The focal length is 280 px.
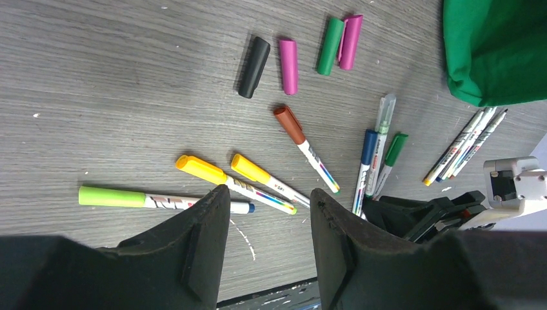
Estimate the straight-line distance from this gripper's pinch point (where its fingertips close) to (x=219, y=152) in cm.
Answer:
8.9

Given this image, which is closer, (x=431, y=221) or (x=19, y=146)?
(x=19, y=146)

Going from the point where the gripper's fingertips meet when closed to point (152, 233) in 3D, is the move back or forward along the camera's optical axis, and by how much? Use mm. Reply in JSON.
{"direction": "back", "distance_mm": 67}

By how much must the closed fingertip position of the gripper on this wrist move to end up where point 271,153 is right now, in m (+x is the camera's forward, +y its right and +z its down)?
(0.102, 0.001, -0.021)

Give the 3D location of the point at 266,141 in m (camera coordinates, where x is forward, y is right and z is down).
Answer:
(0.242, -0.006, -0.014)

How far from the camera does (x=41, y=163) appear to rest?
0.554ft

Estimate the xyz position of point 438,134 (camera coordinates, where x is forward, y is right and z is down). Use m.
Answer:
(0.376, 0.225, -0.030)

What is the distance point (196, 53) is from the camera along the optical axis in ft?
0.588

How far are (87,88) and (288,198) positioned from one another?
0.652 feet

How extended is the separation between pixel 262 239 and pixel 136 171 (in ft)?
0.524

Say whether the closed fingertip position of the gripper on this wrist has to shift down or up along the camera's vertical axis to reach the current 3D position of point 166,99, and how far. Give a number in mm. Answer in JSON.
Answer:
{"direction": "up", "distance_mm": 56}

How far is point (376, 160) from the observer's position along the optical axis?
31.8 cm

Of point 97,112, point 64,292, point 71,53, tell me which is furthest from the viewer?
point 97,112

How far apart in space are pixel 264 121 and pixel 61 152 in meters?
0.140

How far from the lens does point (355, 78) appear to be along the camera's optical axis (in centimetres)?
25.4

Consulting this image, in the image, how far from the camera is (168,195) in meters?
0.220

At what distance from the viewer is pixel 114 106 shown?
172mm

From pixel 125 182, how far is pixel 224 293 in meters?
0.197

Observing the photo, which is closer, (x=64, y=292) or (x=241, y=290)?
(x=64, y=292)

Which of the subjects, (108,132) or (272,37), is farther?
(272,37)

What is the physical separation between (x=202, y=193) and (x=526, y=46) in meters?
0.334

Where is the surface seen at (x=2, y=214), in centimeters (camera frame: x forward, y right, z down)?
(17.3, -17.0, 3.6)

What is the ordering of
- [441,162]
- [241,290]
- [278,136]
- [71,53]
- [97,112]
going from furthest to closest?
[441,162] > [241,290] > [278,136] > [97,112] > [71,53]

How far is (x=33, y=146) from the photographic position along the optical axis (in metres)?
0.162

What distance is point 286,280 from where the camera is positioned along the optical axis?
37.7 centimetres

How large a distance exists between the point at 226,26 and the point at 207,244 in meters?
0.142

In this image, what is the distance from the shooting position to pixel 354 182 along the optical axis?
1.104 ft
